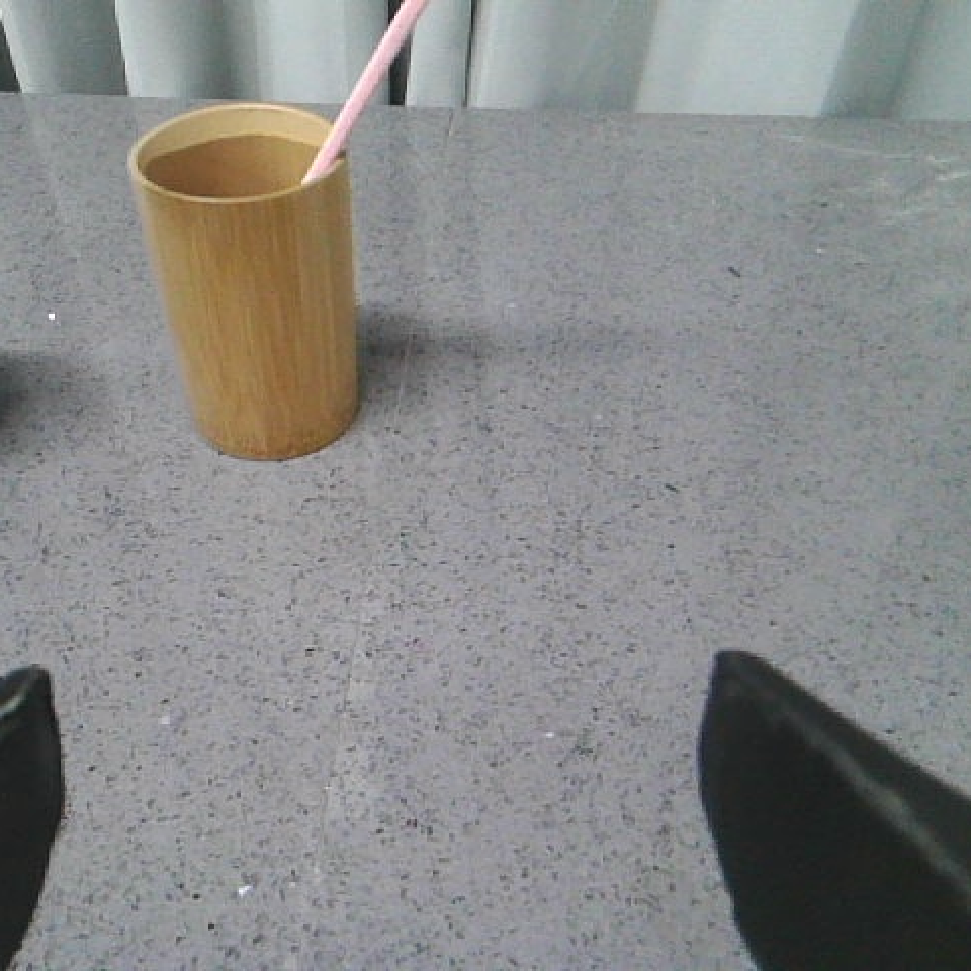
Compared with the bamboo cup near (x=251, y=247), is the thin pale pink chopstick near (x=399, y=35) further right or left in the photo?
A. left
B. right
B
which vertical way in the frame should the gripper move to stay clear of the thin pale pink chopstick near (x=399, y=35)?
A. down
B. up
A
Would the fingertips move past the bamboo cup near (x=251, y=247) with the gripper advancing 63 cm?
A. Yes
B. No
A
